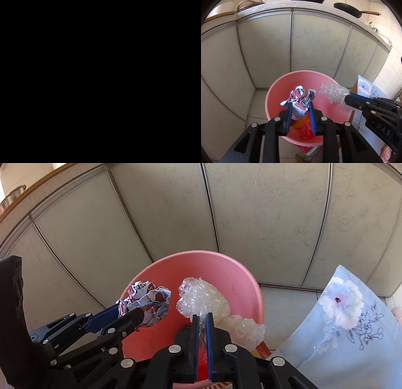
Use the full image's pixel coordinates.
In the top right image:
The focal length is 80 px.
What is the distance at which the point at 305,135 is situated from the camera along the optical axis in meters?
0.271

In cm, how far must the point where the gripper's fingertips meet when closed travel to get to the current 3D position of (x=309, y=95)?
2.4

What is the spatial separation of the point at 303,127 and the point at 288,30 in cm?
51.1

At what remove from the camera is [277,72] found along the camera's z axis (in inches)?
23.71

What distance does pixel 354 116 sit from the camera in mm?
156

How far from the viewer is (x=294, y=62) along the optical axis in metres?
0.545

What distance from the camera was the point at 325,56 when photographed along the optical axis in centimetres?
51.8

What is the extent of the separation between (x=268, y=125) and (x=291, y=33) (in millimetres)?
479

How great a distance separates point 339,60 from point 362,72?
379mm

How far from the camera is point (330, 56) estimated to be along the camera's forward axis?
20.38 inches

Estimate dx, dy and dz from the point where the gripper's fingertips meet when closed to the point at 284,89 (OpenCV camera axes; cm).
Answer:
(-5.4, -2.1, 11.6)

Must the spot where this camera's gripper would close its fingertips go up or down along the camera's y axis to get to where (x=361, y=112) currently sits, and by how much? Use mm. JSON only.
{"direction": "down", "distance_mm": 46}

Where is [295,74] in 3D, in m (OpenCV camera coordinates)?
(-0.019, -0.034, 0.252)

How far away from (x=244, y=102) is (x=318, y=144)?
0.638 m

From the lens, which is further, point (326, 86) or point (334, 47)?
point (334, 47)

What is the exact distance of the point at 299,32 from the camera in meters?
0.388

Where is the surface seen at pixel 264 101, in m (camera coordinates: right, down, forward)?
(-0.349, 0.157, 0.666)

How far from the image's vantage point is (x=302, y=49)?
47.8 cm

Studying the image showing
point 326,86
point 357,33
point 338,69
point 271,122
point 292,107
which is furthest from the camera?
point 338,69

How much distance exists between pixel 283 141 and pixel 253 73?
59.5 centimetres

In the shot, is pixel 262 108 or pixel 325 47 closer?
pixel 325 47

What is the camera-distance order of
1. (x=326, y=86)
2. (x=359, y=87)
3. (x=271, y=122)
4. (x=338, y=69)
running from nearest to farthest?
(x=271, y=122)
(x=326, y=86)
(x=359, y=87)
(x=338, y=69)

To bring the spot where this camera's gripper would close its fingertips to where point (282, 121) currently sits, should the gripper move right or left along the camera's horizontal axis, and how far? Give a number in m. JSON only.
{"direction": "left", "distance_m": 0.021}

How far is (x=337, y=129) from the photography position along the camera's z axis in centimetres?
6.5

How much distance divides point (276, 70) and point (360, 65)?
2.567 ft

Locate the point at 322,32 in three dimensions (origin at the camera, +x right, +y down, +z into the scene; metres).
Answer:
(0.135, -0.328, 0.389)

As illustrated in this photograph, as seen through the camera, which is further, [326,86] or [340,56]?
[340,56]
